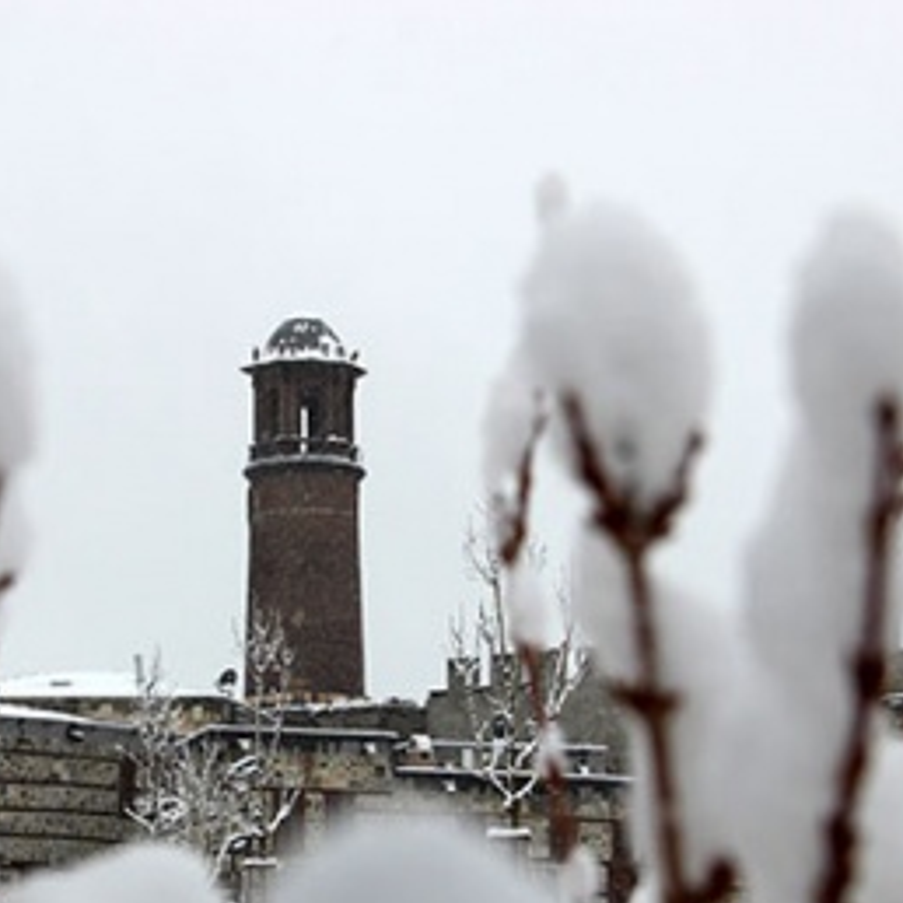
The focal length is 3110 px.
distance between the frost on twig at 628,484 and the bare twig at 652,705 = 6.0 centimeters.
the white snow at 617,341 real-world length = 7.6 centimeters.
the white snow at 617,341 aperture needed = 4.6 centimeters.
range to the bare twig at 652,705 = 79.1 centimeters.
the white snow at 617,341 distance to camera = 78.6 centimeters.
